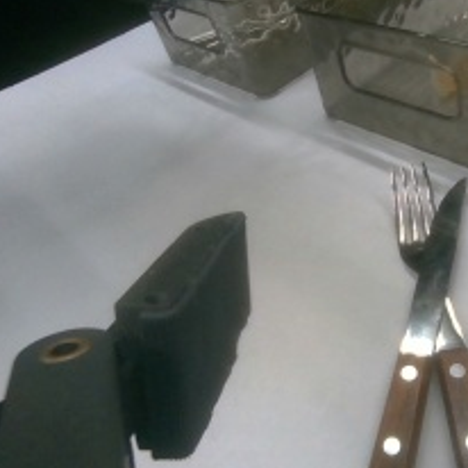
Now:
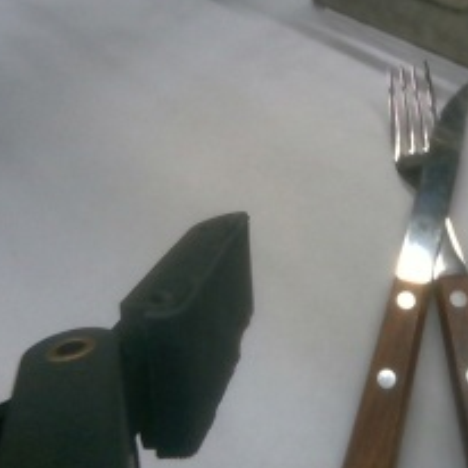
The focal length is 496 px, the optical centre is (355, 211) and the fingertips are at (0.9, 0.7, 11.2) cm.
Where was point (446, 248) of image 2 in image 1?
[446, 325]
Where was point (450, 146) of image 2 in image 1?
[448, 234]
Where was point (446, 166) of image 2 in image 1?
[443, 251]
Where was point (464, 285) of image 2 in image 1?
[462, 358]
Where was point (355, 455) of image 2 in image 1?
out of view
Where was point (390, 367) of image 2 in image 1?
[395, 435]
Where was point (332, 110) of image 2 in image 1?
[343, 206]
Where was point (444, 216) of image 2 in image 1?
[443, 296]
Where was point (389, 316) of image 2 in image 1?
[394, 389]
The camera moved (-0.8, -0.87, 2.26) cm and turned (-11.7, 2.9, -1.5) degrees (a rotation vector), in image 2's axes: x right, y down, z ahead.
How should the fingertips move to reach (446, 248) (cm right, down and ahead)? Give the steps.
In image 1: (446, 325)
Lens distortion: small
With the camera's turn undone = (446, 325) rotated by (11.7, -2.9, 1.5) degrees = (417, 223)
Parallax in x = 417 - 446 = -29 px
Pixels from centre = 417 - 355 = 62 px
Depth = (focal length * move right - pixels from centre * move ahead) / parallax = (496 * (-0.8) - 62 * 2.26) / (-29) = (-396.8 - 140.12) / (-29) = -536.92 / (-29) = 18.5 cm
Right of the camera = (x - centre x) * depth / focal length = (446 - 355) * 18.5 / 496 = 3.4 cm
Down from the camera = (y - centre y) * depth / focal length = (248 - 211) * 18.5 / 496 = 1.4 cm
Offset = (right, down, depth) - fingertips = (3.4, 1.4, 18.5) - (0.9, 0.7, 11.2) = (2.5, 0.7, 7.3) cm
Between the fingers? no
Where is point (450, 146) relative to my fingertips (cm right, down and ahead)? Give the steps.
In image 1: (448, 234)
Lens distortion: small
With the camera's turn undone = (448, 234) rotated by (11.7, -2.9, 1.5) degrees = (424, 134)
Parallax in x = 424 - 450 = -26 px
Pixels from centre = 424 - 355 = 69 px
Depth = (focal length * move right - pixels from centre * move ahead) / parallax = (496 * (-0.8) - 69 * 2.26) / (-26) = (-396.8 - 155.94) / (-26) = -552.74 / (-26) = 21.3 cm
Right of the camera = (x - centre x) * depth / focal length = (450 - 355) * 21.3 / 496 = 4.1 cm
Down from the camera = (y - centre y) * depth / focal length = (146 - 211) * 21.3 / 496 = -2.8 cm
Offset = (right, down, depth) - fingertips = (4.1, -2.8, 21.3) - (0.9, 0.7, 11.2) = (3.2, -3.5, 10.1) cm
Between the fingers? no
